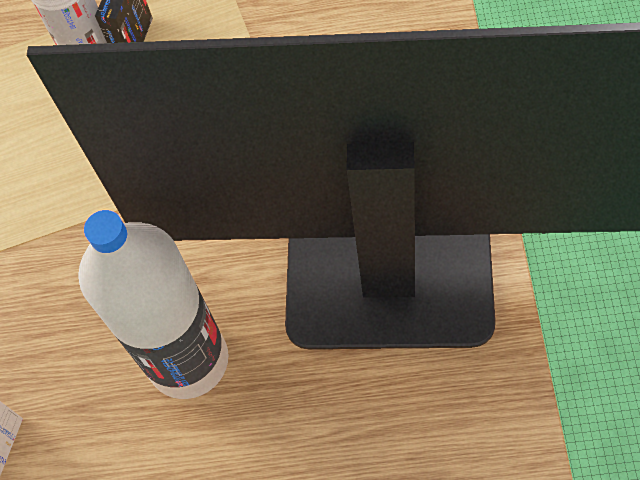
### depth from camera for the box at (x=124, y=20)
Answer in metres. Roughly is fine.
~1.15 meters

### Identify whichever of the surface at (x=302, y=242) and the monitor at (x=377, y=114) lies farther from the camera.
The surface at (x=302, y=242)

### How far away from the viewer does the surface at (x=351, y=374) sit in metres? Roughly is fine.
~1.01 meters

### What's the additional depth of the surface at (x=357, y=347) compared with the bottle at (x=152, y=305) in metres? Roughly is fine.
~0.21 meters

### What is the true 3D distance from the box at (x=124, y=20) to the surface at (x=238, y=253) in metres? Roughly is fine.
~0.32 meters

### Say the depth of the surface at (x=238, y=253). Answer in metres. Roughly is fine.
~1.08 meters

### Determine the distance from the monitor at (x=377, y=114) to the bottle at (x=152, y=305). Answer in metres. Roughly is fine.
~0.24 meters

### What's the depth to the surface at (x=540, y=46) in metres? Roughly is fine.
~0.69 meters

